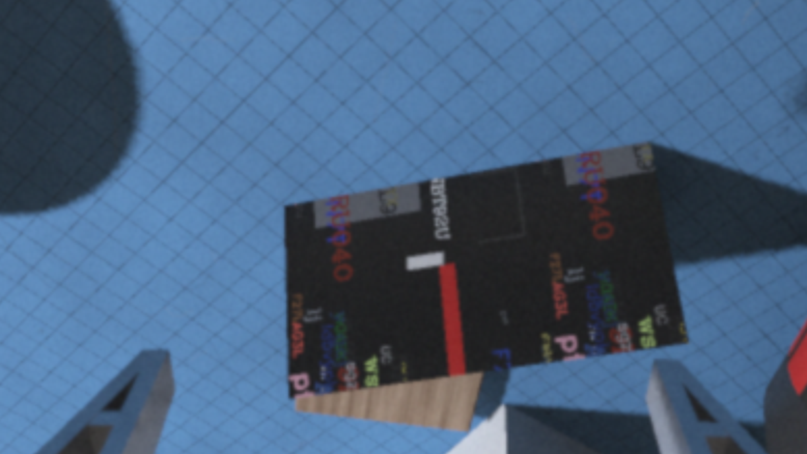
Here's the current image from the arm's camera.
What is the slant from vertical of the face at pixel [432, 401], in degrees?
approx. 90 deg
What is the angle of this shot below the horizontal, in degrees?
approx. 54 deg
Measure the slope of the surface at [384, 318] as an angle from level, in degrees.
approx. 61 deg
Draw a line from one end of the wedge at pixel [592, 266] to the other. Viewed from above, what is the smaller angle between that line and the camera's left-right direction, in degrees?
approx. 14 deg
